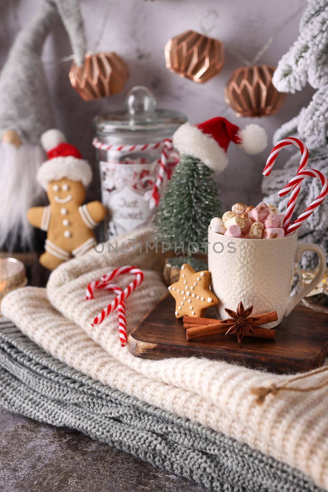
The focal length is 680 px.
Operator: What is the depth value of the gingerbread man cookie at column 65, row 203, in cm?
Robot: 82.4
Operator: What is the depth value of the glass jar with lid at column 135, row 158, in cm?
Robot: 81.0
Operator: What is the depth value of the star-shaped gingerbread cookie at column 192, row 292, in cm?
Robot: 63.5
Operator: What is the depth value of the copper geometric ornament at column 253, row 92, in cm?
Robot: 77.0
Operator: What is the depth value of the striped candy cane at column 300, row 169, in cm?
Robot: 60.7
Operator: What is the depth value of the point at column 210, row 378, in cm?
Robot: 55.5
